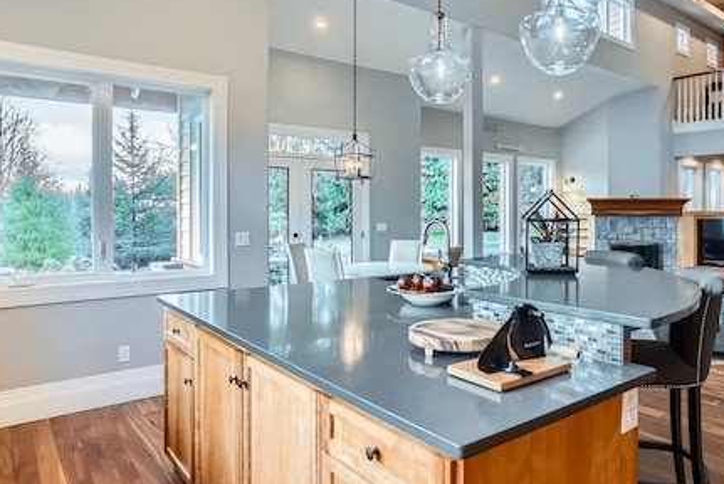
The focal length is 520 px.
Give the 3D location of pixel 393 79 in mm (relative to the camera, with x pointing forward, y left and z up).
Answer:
(7173, -461, 2269)

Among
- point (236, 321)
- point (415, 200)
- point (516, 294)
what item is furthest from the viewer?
point (415, 200)

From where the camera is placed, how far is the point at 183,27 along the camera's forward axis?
3810 mm

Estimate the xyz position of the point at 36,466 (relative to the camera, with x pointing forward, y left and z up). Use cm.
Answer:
(290, 161, -111)

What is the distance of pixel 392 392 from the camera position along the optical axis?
128 cm

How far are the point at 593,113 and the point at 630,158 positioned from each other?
118 cm

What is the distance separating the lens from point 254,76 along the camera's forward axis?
410 centimetres

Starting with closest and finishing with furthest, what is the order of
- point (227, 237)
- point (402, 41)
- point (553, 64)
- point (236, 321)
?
point (236, 321), point (553, 64), point (227, 237), point (402, 41)

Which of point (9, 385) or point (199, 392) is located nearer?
point (199, 392)

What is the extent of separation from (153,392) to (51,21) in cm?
251

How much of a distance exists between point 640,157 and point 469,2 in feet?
16.0

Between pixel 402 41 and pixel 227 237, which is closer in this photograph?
pixel 227 237

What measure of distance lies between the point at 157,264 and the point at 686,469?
3671 millimetres

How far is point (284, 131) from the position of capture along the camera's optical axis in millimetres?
6498

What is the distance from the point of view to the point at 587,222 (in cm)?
929

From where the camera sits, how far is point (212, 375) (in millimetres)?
2163

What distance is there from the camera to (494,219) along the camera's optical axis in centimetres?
949

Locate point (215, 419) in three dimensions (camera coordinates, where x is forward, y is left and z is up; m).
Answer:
(2.13, 0.55, -0.68)

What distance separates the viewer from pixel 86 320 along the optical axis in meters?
3.71

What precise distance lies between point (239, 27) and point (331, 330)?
293 centimetres

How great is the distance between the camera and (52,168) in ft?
12.3

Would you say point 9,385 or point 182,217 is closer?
point 9,385

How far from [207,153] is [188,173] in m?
0.31
